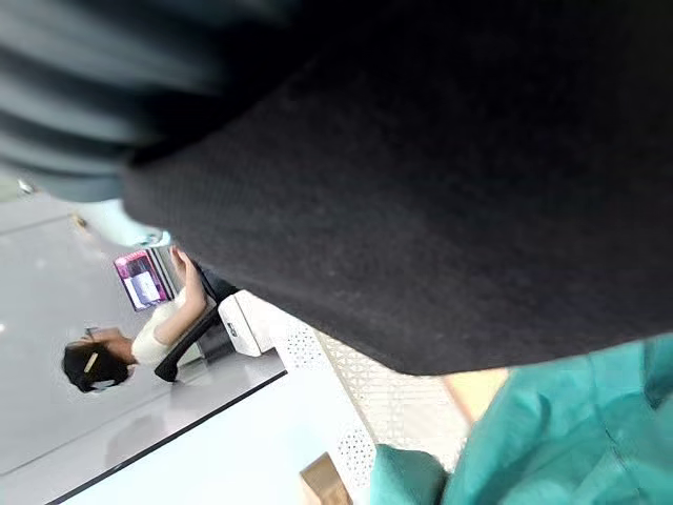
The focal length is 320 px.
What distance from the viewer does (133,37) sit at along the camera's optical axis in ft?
0.153

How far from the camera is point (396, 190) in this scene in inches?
2.15

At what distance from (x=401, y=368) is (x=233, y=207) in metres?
0.060

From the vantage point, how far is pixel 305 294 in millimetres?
74

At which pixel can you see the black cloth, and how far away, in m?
[420, 210], 0.055 m

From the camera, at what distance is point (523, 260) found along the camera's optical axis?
5.7 cm

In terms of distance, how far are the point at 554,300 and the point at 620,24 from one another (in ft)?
0.159

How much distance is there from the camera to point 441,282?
62 millimetres

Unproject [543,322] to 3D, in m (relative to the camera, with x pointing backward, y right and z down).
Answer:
(-0.063, 0.043, 0.011)

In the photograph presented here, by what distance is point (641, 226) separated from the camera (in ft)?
0.203

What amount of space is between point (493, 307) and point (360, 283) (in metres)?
0.027

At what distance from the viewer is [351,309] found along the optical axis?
0.073 metres

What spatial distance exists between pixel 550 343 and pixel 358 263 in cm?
4.4

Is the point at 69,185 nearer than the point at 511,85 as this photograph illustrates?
No

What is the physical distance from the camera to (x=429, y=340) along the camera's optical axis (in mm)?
74

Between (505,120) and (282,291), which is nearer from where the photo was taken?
(505,120)

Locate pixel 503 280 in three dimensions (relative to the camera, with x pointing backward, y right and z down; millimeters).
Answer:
(-59, 33, 3)

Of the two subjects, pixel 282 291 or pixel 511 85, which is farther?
pixel 282 291
